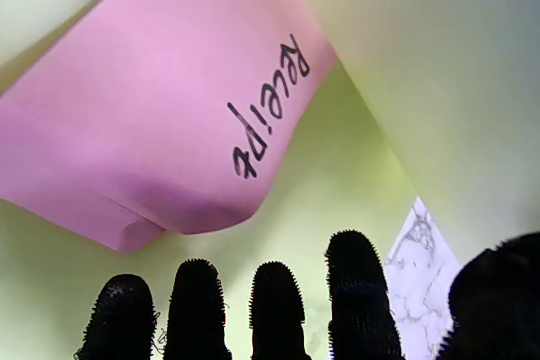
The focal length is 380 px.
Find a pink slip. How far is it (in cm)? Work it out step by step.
Pixel: (130, 142)
Endpoints: (71, 29), (220, 228)
Apparent size = √((220 − 71)² + (228 − 29)²) = 249 px
Real size ≈ 8.9 cm
Distance = focal length × real size ÷ apparent size = 380 × 8.9 ÷ 249 = 13.6 cm
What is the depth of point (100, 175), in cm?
13.1
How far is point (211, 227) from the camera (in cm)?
16.9
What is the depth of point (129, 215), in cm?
14.7
